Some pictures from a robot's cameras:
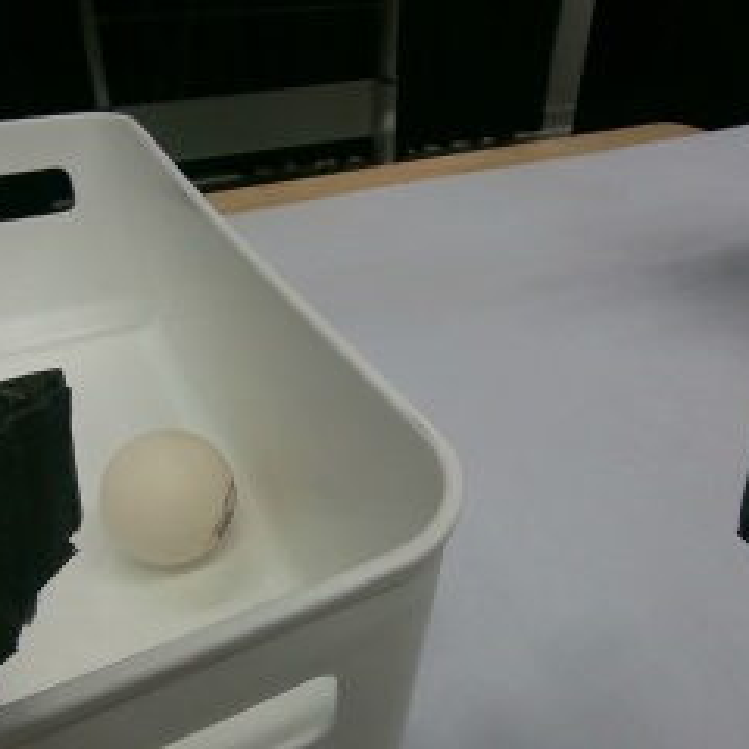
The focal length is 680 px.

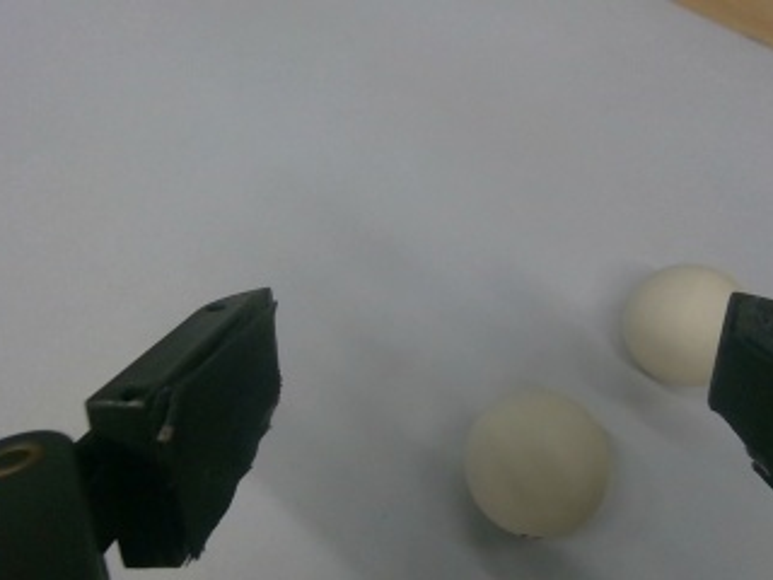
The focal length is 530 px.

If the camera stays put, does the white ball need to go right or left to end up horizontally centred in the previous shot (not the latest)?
right
